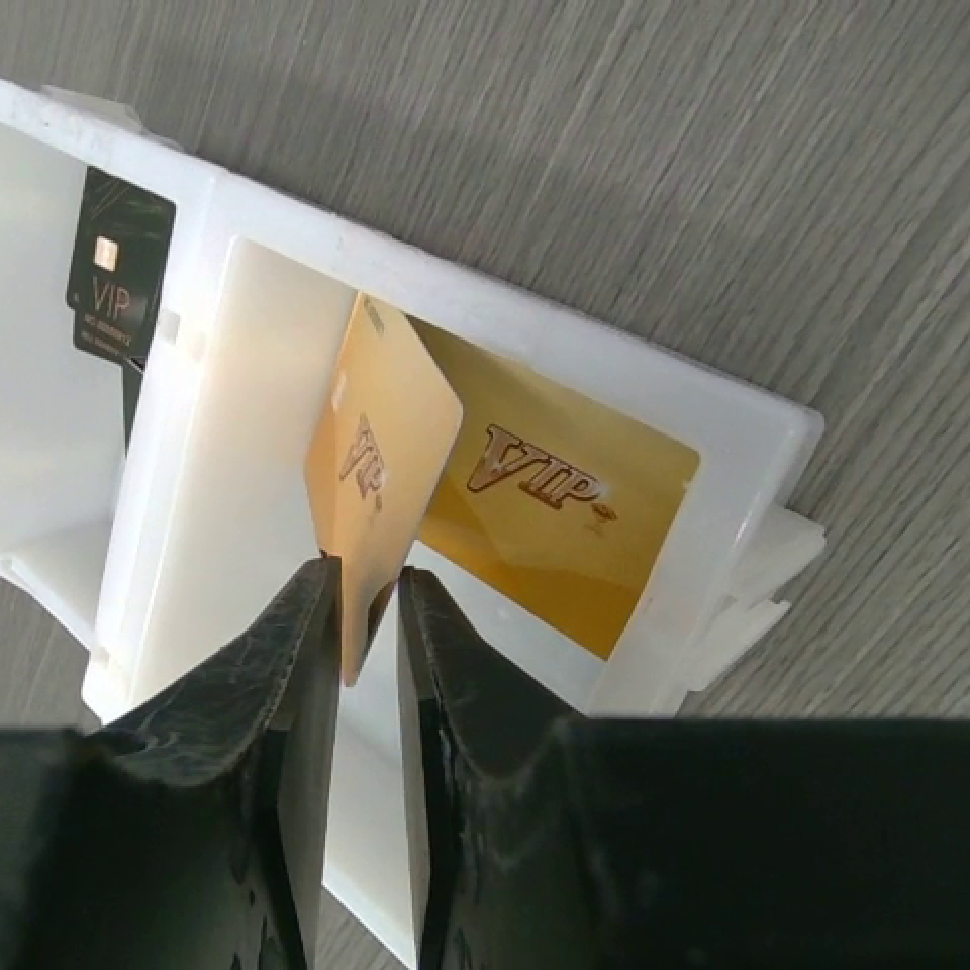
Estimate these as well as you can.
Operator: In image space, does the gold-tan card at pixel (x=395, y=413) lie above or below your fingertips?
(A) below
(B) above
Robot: B
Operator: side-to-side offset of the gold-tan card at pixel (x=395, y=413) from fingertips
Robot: Right 0.6 centimetres.
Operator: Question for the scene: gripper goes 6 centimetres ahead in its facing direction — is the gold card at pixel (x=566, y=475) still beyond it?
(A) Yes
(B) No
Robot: B
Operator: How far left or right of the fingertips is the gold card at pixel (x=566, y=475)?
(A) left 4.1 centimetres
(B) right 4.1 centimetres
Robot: B
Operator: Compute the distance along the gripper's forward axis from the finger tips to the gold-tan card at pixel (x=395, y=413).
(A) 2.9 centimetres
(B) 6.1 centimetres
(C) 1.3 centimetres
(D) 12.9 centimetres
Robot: A
